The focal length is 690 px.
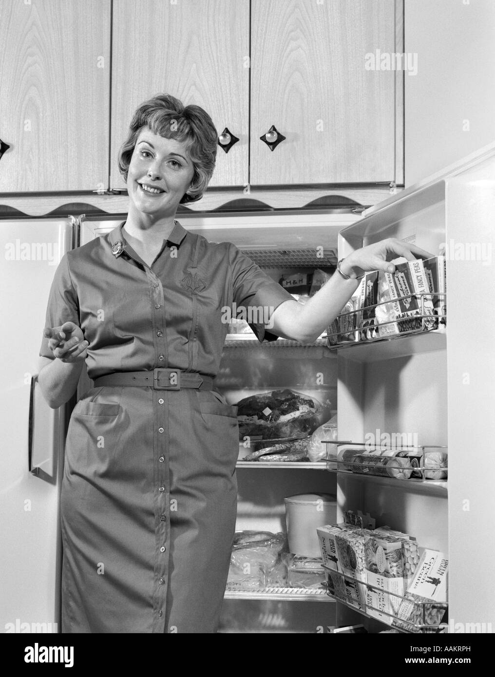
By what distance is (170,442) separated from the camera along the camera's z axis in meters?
1.56

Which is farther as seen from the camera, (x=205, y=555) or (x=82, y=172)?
(x=82, y=172)

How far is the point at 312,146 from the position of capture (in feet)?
6.51

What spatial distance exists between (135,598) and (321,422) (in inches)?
37.9

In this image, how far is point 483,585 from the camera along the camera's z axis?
131 centimetres

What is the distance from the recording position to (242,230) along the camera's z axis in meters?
2.01

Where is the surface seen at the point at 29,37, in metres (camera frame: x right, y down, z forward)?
(-0.67, -0.92, 2.11)

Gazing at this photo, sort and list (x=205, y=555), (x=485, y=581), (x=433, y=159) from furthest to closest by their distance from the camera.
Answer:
(x=433, y=159)
(x=205, y=555)
(x=485, y=581)

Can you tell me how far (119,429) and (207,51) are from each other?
117 centimetres

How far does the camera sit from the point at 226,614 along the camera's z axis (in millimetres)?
2418

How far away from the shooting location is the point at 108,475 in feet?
5.12

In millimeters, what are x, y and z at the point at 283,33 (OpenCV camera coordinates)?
(105, -890, 2021)

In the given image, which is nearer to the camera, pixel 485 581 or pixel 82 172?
pixel 485 581

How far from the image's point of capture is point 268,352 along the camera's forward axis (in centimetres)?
251

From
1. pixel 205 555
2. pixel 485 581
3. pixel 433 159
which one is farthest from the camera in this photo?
pixel 433 159

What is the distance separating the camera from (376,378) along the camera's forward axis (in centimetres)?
192

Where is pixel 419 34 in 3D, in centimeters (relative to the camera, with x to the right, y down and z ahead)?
(47, -84, 191)

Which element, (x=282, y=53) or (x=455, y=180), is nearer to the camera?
(x=455, y=180)

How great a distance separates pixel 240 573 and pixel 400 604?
2.63 feet

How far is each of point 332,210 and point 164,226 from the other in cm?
52

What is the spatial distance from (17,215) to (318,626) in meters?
1.69

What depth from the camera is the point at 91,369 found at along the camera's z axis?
164 cm

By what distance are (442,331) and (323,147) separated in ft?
2.55
